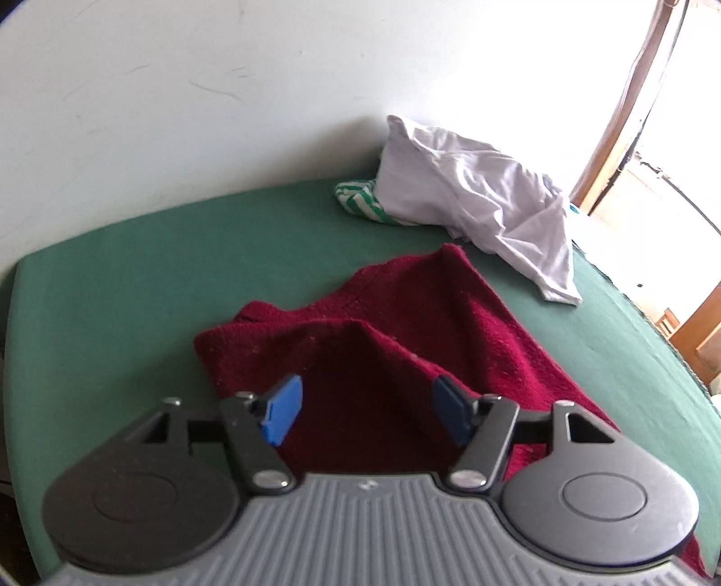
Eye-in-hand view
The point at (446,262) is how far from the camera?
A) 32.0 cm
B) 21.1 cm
A) 32.0 cm
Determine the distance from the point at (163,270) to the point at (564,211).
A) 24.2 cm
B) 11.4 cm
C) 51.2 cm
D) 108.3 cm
C) 51.2 cm
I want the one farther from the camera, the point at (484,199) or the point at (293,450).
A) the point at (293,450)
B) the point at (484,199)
B) the point at (484,199)
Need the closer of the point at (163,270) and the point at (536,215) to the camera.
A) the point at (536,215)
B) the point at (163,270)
B) the point at (163,270)
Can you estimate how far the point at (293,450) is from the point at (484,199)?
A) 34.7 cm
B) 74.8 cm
A) 34.7 cm
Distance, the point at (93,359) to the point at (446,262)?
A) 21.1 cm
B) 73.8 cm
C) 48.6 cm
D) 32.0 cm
D) 32.0 cm
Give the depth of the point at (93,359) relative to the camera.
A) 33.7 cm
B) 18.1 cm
B) 18.1 cm
